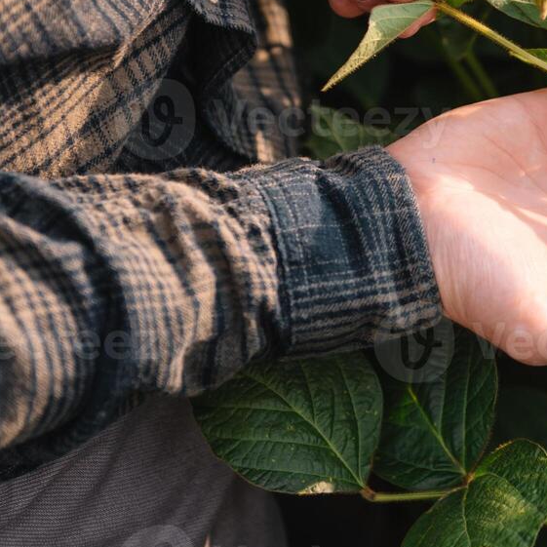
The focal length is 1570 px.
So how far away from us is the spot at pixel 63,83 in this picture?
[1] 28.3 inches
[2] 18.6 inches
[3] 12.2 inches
1
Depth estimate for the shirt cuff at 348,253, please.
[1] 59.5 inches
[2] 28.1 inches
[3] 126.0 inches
2
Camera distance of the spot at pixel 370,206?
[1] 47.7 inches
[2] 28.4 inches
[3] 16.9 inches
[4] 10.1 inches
2
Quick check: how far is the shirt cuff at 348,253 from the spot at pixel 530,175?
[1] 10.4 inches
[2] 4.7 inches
2
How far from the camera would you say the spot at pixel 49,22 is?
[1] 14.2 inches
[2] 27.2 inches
2
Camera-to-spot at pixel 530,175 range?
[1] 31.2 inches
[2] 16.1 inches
1
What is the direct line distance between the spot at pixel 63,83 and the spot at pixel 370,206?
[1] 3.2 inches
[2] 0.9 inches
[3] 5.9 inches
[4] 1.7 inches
3
